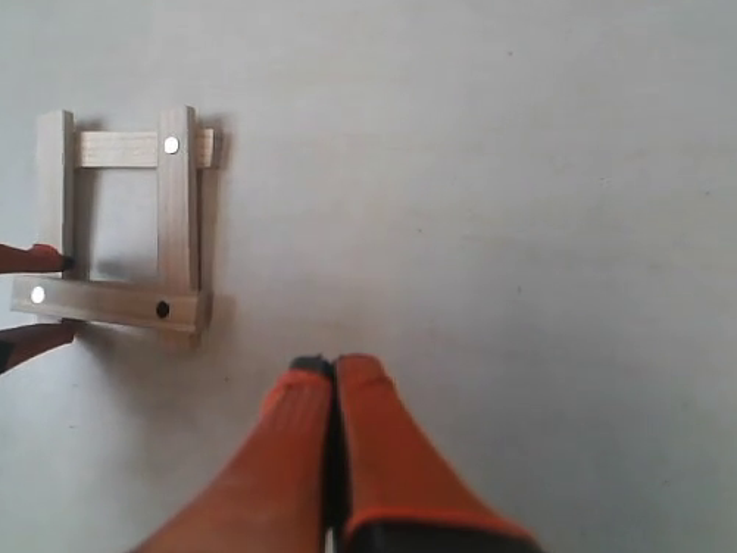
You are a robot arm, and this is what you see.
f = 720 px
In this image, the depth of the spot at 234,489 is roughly 79 mm.
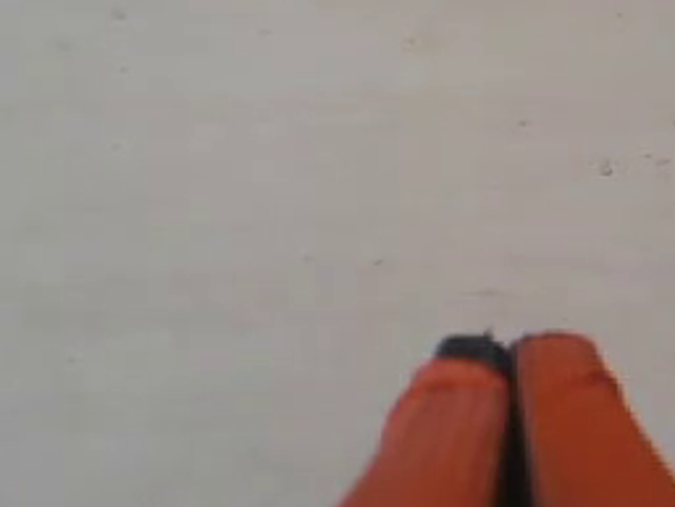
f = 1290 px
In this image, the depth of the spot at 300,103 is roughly 446 mm.
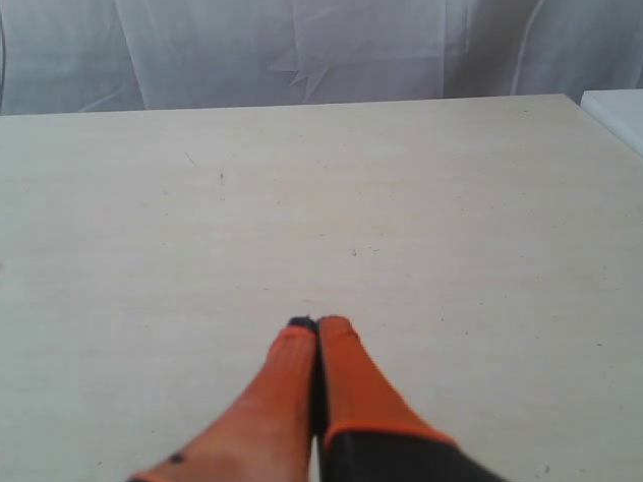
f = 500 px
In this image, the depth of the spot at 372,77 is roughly 736 mm.
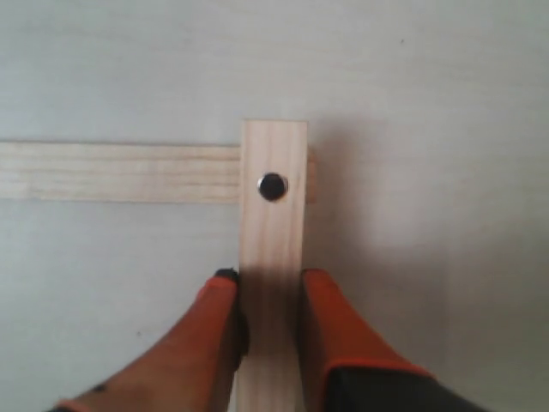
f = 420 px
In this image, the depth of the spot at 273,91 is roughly 131 mm.
